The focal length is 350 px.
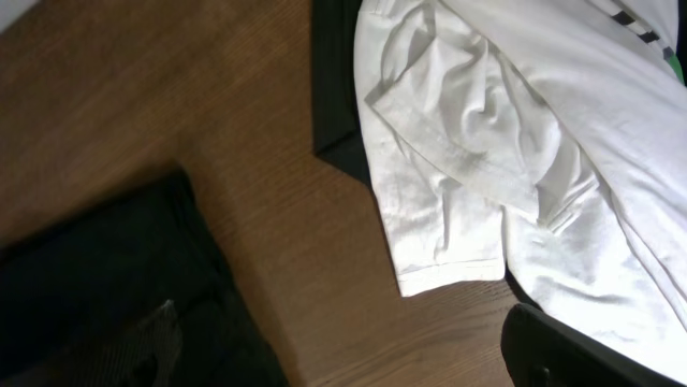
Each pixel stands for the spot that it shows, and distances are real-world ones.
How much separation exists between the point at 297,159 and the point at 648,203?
0.246 metres

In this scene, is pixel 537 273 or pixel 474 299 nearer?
pixel 537 273

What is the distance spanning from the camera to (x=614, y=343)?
0.262 metres

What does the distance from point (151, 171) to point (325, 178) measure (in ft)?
0.491

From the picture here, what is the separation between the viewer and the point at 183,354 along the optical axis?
0.314 meters

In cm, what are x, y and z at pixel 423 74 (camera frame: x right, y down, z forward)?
(6.0, -8.5, 25.2)

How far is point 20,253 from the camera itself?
316 millimetres

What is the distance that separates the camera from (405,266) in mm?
281

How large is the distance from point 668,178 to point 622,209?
0.100ft

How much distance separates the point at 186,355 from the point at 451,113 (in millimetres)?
306

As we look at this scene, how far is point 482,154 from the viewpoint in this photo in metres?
0.242

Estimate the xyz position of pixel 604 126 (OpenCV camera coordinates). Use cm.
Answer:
(17.1, -4.3, 22.3)

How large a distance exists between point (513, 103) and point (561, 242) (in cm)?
10.7

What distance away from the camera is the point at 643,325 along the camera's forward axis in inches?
10.05

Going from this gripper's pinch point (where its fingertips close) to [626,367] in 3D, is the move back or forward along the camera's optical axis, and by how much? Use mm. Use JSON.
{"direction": "back", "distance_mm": 35}

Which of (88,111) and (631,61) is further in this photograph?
(88,111)

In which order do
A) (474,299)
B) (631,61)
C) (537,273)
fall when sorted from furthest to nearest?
(474,299) → (537,273) → (631,61)

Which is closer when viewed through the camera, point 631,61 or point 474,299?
point 631,61

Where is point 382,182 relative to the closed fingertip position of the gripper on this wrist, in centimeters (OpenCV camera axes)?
(3.3, -4.3, 17.7)

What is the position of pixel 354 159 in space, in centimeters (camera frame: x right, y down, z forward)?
(1.1, -2.6, 27.6)

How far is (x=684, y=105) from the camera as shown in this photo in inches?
8.47

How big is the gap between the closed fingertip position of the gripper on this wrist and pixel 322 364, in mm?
239

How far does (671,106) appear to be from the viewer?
215 mm

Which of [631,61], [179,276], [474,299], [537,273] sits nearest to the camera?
[631,61]

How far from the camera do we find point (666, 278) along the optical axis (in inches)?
9.45

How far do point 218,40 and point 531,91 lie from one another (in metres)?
0.239

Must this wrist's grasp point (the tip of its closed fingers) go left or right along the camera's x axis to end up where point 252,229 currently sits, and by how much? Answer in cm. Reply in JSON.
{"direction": "left", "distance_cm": 7.4}
